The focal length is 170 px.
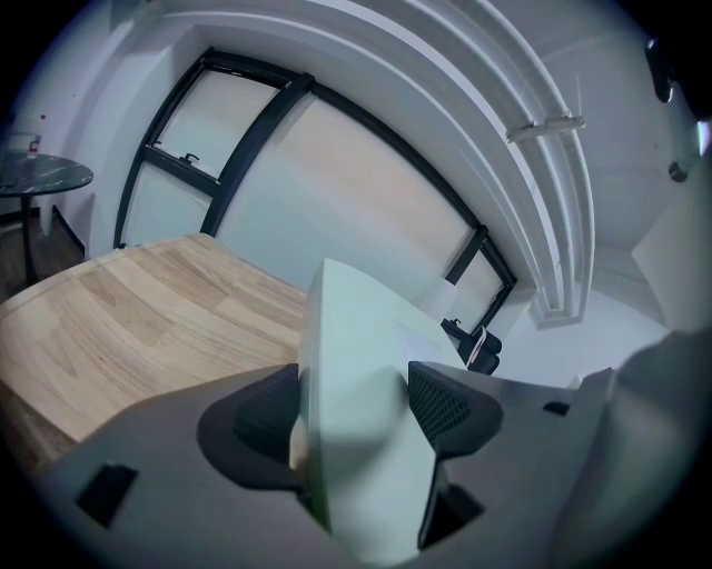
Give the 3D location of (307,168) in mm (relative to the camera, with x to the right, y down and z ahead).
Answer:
(-280, -670, 830)

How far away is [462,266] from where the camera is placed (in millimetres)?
1196

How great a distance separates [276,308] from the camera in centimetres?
47.1

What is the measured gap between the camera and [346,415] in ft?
0.215

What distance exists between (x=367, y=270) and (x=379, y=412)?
3.461ft

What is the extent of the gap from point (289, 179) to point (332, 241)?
0.445 meters

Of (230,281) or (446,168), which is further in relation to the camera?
(446,168)

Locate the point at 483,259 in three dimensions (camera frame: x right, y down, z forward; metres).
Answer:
(1.130, -0.227, 1.283)

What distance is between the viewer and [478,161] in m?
0.688

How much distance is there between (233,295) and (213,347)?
18.9 cm

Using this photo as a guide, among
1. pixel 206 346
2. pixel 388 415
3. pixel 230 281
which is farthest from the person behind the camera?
pixel 230 281

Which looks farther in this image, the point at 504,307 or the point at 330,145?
the point at 504,307

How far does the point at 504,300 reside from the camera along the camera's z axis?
1.486 meters

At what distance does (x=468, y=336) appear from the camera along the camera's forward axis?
1.381 metres

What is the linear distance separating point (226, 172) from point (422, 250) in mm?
1326

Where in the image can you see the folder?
(356, 390)

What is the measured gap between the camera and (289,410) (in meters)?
0.071

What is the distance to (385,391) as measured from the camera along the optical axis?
0.285ft
